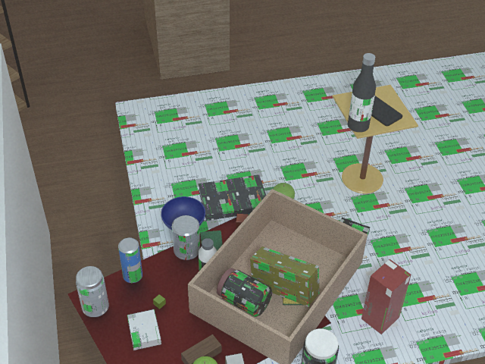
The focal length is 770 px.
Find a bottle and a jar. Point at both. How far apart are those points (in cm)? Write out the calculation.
Bottle: at (362, 96), depth ≈ 200.0 cm
Jar: at (320, 347), depth ≈ 179.1 cm
Offset in the image plane ≈ 62.4 cm
Depth offset = 200.0 - 179.1 = 20.9 cm
Total distance = sqrt(offset in the image plane^2 + depth offset^2) = sqrt(62.4^2 + 20.9^2) = 65.8 cm
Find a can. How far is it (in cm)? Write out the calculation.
Position in the image: (186, 237)
Opposite edges: (184, 215), (187, 259)
Span in pixels = sqrt((187 - 184)^2 + (259 - 215)^2) = 44 px
Actual span ≈ 12.5 cm
Distance from the camera = focal length * actual span / span in pixels = 770 * 12.5 / 44 = 218.8 cm
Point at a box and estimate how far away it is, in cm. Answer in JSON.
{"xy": [385, 296], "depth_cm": 186.2}
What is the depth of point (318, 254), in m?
2.141
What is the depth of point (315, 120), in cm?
254.3
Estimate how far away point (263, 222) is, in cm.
218.0
